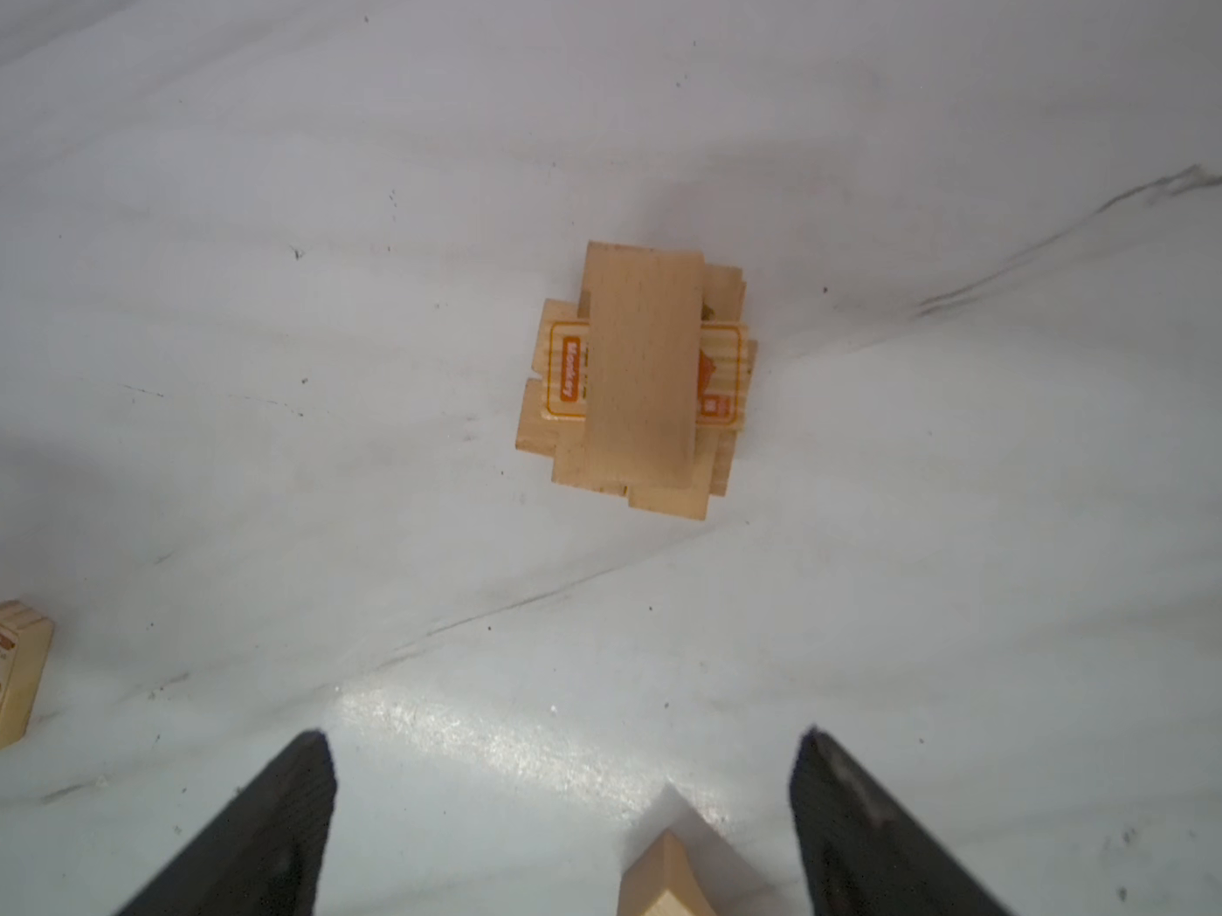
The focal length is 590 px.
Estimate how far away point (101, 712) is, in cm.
28.3
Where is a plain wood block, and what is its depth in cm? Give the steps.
Pixel: (640, 285)
Edges: (590, 362), (698, 368)
Span in pixels = √((698 − 590)² + (368 − 362)²) = 108 px
Physical span ≈ 2.9 cm
Depth = focal length × physical span / span in pixels = 590 × 2.9 / 108 = 15.8 cm
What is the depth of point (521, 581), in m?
0.24
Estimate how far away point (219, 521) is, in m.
0.27
